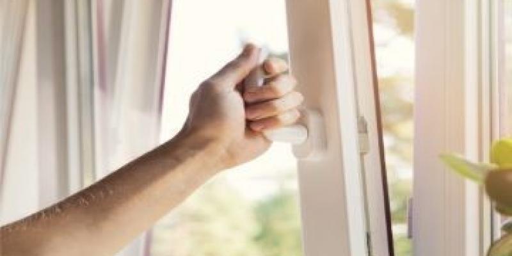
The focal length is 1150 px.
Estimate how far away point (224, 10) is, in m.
2.02
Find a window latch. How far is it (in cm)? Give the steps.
Location: (363, 136)
Edge pixels: (361, 116), (365, 154)
Apparent size = √((365 − 361)² + (154 − 116)²) = 38 px
Real size ≈ 5.5 cm
Distance = focal length × real size / apparent size = 1150 × 5.5 / 38 = 166.4 cm
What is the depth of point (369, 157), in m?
1.65
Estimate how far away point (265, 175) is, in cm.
196.9
